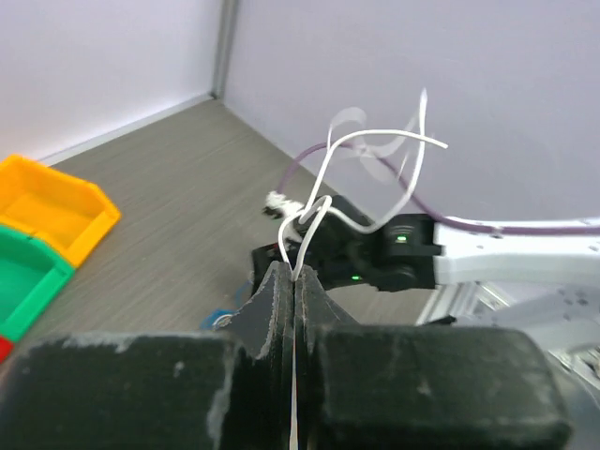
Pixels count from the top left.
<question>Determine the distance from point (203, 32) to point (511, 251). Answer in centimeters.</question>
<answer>77.8 centimeters or so.</answer>
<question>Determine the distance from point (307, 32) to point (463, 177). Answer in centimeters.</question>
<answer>42.7 centimeters or so.</answer>
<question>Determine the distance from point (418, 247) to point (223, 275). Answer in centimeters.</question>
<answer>37.0 centimeters or so.</answer>
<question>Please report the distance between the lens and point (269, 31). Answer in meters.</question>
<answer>It's 0.794 meters away.</answer>
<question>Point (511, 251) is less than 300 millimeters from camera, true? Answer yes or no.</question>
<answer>no</answer>
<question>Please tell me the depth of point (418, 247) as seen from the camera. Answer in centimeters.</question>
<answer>Depth: 38.6 centimeters.</answer>
